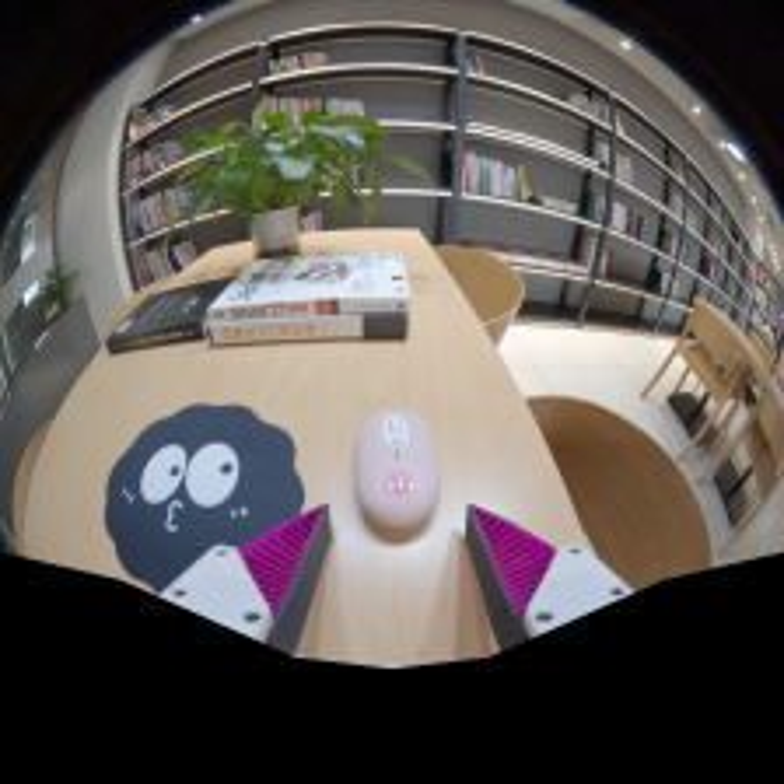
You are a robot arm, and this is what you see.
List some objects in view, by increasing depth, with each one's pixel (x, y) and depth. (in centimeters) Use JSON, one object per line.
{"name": "pink computer mouse", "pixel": [397, 474], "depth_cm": 19.1}
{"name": "black mouse pad", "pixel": [194, 481], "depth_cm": 20.9}
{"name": "white book", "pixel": [376, 323], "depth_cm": 36.0}
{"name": "black book", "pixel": [169, 316], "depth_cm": 38.2}
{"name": "white book", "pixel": [372, 281], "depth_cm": 38.4}
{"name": "wooden chair", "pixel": [491, 288], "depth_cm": 69.8}

